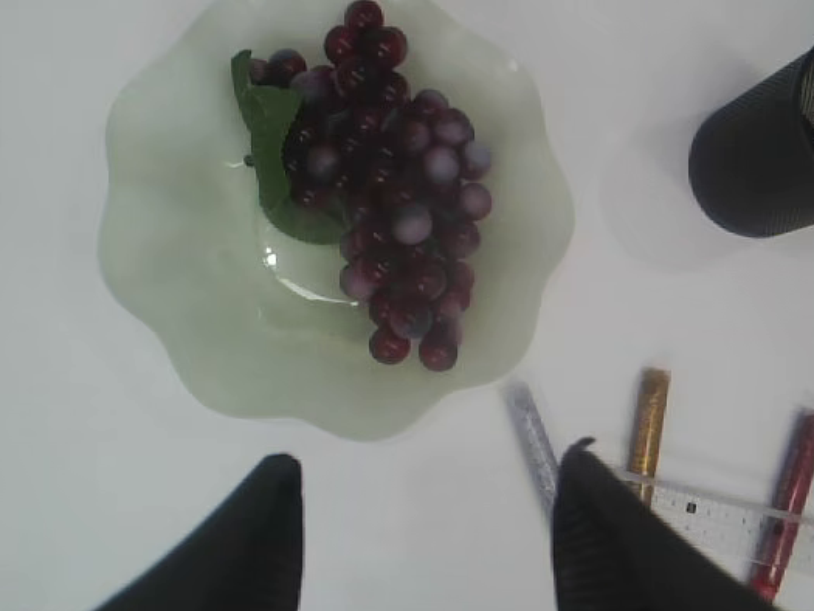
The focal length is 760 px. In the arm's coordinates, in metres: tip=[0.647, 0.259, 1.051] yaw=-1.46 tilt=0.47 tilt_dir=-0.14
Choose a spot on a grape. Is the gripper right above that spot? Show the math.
Grape: pixel (389, 348)
Spot straight below the gripper: (359, 418)
Gap right in the image ≈ 0.013 m
Gap up in the image ≈ 0.032 m
Image right, in the arm's axes = (cos(yaw), sin(yaw)) = (cos(-1.46), sin(-1.46)) = (0.111, -0.994)
Image up, in the arm's axes = (-sin(yaw), cos(yaw)) = (0.994, 0.111)
Move = gap right · image right + gap up · image up = 0.013 · (0.111, -0.994) + 0.032 · (0.994, 0.111) = (0.033, -0.009) m
Target = tip + move = (0.647, 0.259) + (0.033, -0.009) = (0.680, 0.250) m
Distance to move = √(0.033² + (-0.009)²) = 0.034 m
Lined up (within 0.02 m)? 0.034 ≥ 0.02, so no
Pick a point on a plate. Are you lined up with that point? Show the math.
Plate: pixel (251, 317)
Spot straight below the gripper: (359, 418)
Gap right in the image ≈ -0.053 m
Gap up in the image ≈ 0.048 m
Image right, in the arm's axes = (cos(yaw), sin(yaw)) = (cos(-1.46), sin(-1.46)) = (0.111, -0.994)
Image up, in the arm's axes = (-sin(yaw), cos(yaw)) = (0.994, 0.111)
Move = gap right · image right + gap up · image up = -0.053 · (0.111, -0.994) + 0.048 · (0.994, 0.111) = (0.042, 0.058) m
Target = tip + move = (0.647, 0.259) + (0.042, 0.058) = (0.689, 0.317) m
Distance to move = √(0.042² + 0.058²) = 0.072 m
Lined up (within 0.02 m)? 0.072 ≥ 0.02, so no
